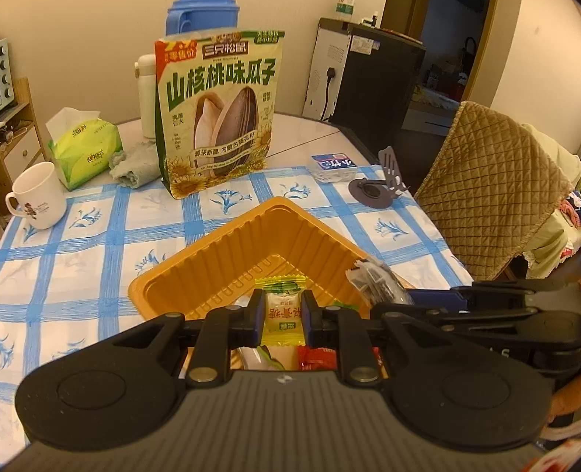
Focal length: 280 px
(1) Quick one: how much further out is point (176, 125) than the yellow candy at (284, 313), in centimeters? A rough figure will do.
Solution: ~17 cm.
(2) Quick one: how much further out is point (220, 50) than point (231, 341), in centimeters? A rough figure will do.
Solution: ~19 cm.
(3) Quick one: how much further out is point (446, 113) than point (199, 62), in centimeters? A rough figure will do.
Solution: ~266 cm.
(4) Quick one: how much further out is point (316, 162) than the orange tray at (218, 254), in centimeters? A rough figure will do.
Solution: ~20 cm.
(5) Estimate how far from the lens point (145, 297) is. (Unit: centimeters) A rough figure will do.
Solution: ~22 cm.
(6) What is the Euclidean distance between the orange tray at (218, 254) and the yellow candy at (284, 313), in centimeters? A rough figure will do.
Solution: ~16 cm.
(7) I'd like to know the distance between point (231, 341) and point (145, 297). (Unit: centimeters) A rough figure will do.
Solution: ~17 cm.
